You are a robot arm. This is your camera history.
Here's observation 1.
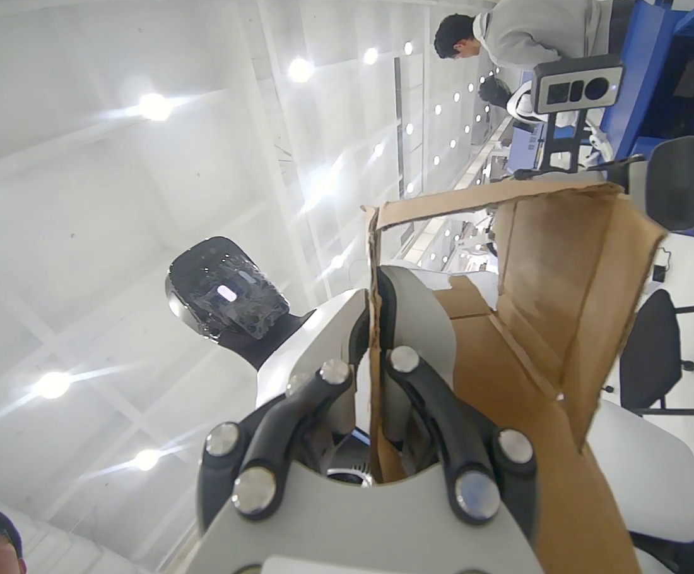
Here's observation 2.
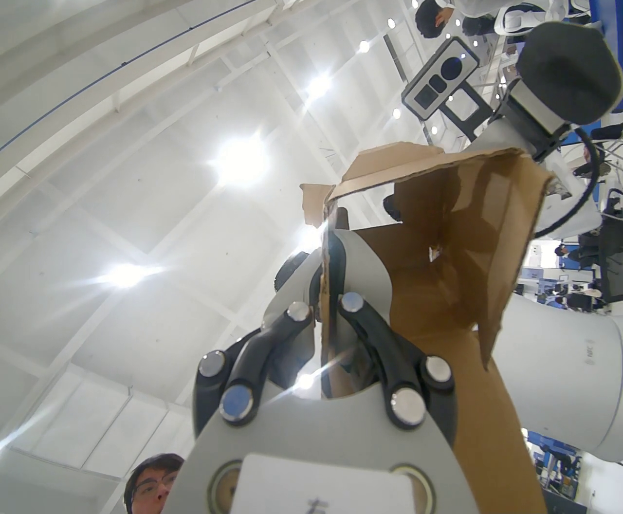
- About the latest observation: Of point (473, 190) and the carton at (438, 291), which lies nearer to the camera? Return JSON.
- {"result": "point (473, 190)"}
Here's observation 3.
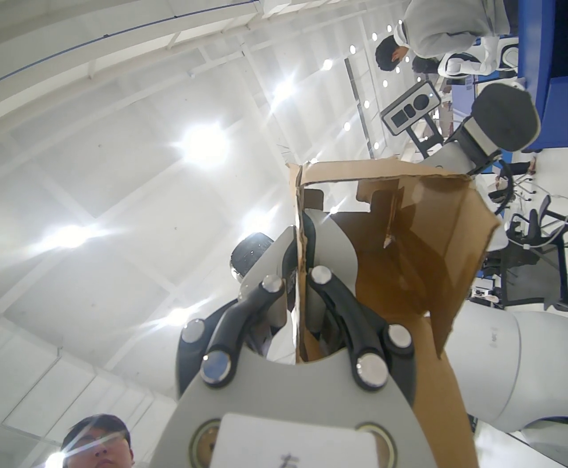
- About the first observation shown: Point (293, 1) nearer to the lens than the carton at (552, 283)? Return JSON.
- {"result": false}
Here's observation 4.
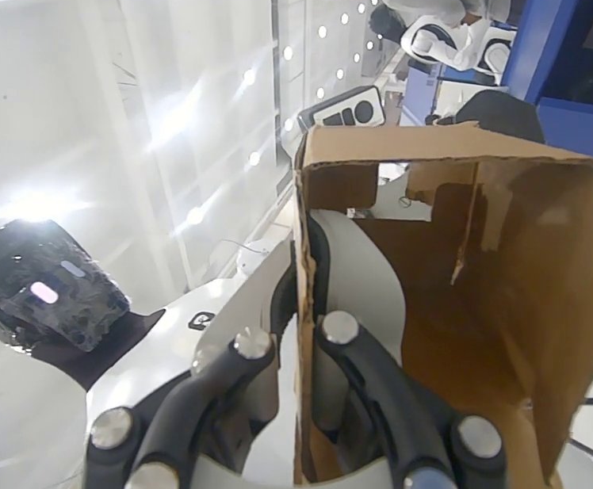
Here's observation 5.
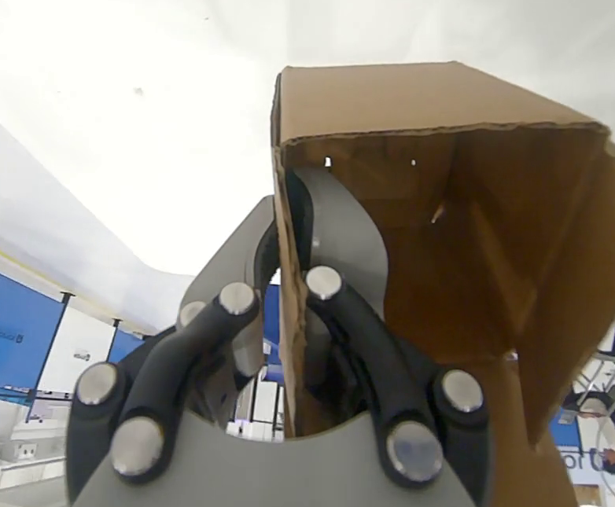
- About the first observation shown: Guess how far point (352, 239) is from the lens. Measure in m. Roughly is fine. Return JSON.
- {"result_m": 5.7}
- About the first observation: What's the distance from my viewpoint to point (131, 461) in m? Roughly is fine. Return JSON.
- {"result_m": 3.8}
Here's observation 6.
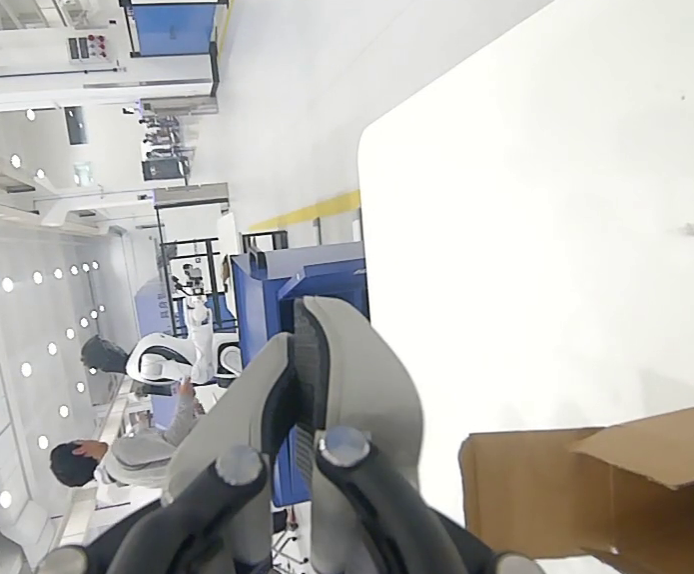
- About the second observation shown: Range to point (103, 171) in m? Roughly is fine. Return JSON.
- {"result_m": 2.9}
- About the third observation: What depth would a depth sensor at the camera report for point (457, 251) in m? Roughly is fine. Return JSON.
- {"result_m": 0.1}
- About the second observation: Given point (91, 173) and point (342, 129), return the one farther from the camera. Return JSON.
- {"result": "point (342, 129)"}
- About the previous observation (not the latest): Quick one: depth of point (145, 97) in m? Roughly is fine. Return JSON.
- {"result_m": 0.3}
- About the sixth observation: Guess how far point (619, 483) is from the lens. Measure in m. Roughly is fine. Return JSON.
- {"result_m": 0.3}
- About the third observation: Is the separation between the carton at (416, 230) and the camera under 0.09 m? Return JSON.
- {"result": false}
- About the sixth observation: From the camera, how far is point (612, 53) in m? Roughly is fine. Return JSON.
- {"result_m": 0.4}
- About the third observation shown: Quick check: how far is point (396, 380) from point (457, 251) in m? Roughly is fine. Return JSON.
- {"result_m": 0.1}
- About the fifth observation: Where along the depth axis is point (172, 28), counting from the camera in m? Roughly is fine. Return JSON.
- {"result_m": 0.2}
